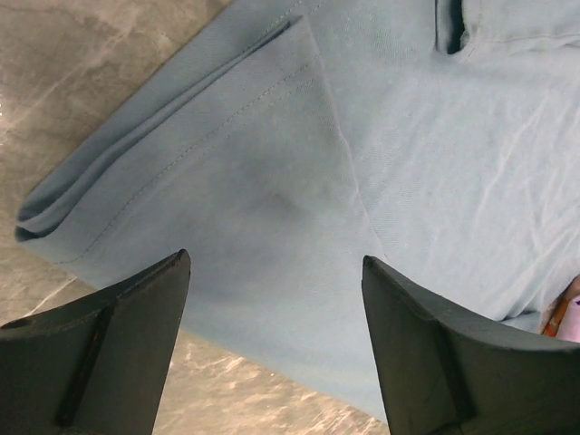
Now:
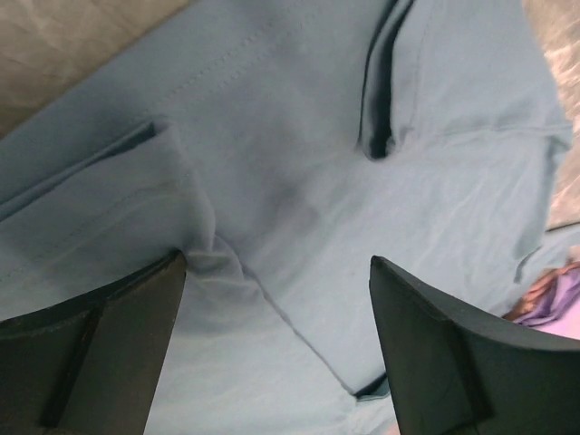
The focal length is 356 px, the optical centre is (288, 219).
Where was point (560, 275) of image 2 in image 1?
out of view
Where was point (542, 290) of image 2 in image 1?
out of view
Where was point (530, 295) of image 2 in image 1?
out of view
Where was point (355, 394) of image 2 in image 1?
hidden
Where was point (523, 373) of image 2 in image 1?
on the gripper
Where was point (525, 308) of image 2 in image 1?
out of view
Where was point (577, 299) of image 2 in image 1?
out of view
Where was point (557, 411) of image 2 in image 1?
on the gripper
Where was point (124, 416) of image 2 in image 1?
on the gripper
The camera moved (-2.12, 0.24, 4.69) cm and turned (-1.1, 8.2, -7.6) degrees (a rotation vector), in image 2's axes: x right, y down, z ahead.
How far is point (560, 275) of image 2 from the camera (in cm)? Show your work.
In image 1: out of view, so can't triangulate
Depth by eye ≈ 60.3 cm
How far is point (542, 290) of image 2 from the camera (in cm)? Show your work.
In image 1: out of view, so can't triangulate
Depth by eye ≈ 59.5 cm
